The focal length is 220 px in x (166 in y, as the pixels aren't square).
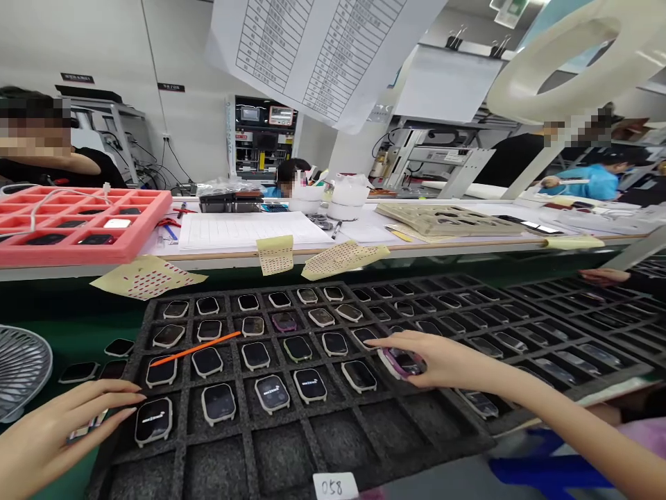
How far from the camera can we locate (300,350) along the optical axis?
1.194 ft

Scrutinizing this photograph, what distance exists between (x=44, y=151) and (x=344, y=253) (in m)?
1.141

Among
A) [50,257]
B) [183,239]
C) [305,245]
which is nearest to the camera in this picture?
[50,257]

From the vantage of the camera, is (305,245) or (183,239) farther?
(305,245)

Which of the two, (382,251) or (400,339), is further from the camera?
(382,251)

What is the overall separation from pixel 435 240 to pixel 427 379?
15.57 inches

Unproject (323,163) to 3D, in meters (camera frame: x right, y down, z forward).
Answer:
(-0.155, -1.643, 3.269)

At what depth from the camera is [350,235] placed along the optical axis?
1.750 ft

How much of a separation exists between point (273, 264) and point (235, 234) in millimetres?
113

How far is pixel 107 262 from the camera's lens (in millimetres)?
244

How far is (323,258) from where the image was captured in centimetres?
46.6

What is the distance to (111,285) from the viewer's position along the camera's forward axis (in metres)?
0.294

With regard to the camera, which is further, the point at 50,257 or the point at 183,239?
the point at 183,239

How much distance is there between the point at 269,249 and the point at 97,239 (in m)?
0.272

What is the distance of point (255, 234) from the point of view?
432 mm

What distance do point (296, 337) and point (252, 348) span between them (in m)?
0.080

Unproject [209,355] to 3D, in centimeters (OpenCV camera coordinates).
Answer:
(-18.6, 21.6, 30.0)

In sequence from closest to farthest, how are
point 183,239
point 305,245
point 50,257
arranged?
point 50,257 → point 183,239 → point 305,245

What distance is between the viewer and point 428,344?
0.327 m

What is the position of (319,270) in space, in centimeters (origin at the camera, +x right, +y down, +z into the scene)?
(-3.3, 5.9, 48.9)

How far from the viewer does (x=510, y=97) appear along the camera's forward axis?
1.147 ft

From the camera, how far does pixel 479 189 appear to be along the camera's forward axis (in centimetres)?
138.6

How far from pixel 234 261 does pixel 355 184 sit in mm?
391
